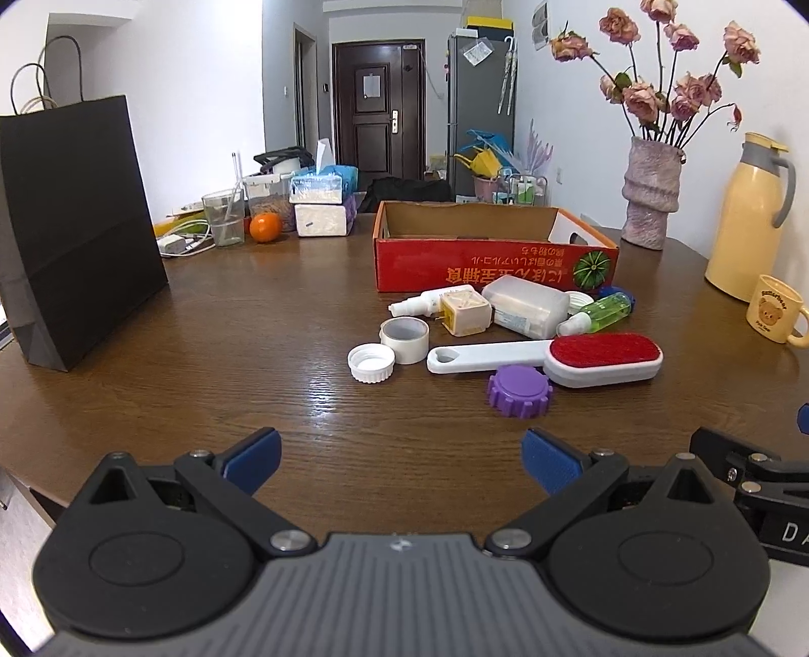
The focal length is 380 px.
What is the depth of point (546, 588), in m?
0.046
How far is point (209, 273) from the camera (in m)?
0.561
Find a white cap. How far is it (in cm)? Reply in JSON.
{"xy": [580, 325], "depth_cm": 36.8}
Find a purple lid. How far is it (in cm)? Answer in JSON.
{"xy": [521, 391], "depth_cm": 28.7}
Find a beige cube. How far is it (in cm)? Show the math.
Pixel: (467, 313)
Opposite edges: (443, 316), (491, 308)
Span in pixels = sqrt((491 - 443)^2 + (316 - 308)^2) = 49 px
True span ≈ 5.0 cm
Distance from the camera = focal length * true span / span in pixels = 380 * 5.0 / 49 = 38.8 cm
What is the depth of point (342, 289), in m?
0.490
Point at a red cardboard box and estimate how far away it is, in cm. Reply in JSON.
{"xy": [425, 245], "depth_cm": 43.9}
